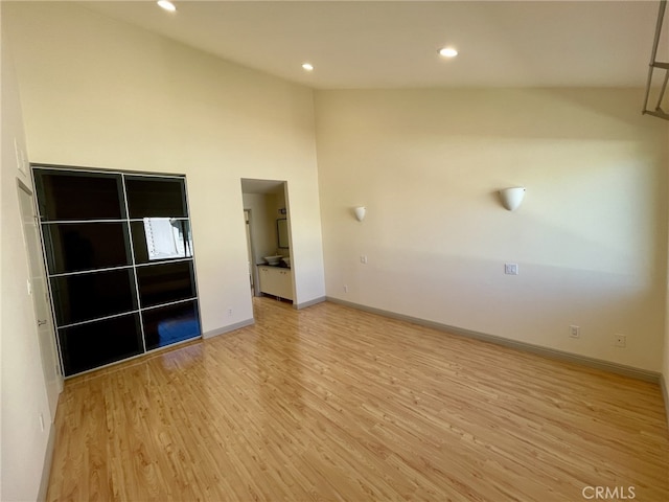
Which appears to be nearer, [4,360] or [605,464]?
[4,360]

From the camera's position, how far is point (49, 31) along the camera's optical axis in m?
2.93

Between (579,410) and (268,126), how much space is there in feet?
17.4

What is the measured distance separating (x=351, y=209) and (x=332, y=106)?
1880mm

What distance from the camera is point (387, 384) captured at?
283cm

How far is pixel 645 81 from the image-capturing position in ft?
7.76

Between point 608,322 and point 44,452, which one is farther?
point 608,322

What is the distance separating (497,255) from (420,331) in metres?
1.49

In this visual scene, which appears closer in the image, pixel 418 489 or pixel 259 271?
pixel 418 489

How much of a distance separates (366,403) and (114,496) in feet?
6.07

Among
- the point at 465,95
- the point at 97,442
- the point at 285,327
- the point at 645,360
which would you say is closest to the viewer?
the point at 97,442

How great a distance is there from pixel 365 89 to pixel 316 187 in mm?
1925

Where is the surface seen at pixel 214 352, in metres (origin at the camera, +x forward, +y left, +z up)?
(3.74, 1.59, -1.35)

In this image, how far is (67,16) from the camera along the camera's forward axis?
3.03m

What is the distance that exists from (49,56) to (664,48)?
529 centimetres

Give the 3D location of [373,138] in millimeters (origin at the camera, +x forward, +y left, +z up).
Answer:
(4527, -630, 1806)

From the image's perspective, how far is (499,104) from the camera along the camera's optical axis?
3275 millimetres

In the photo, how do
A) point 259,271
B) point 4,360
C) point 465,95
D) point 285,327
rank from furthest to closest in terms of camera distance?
point 259,271 → point 285,327 → point 465,95 → point 4,360

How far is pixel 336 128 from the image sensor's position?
5.08m

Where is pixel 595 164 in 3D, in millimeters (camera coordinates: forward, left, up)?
(2756, -2551, 844)

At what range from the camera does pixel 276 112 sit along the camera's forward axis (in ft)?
16.0

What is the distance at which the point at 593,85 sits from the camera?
266cm

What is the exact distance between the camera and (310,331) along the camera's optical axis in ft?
14.3
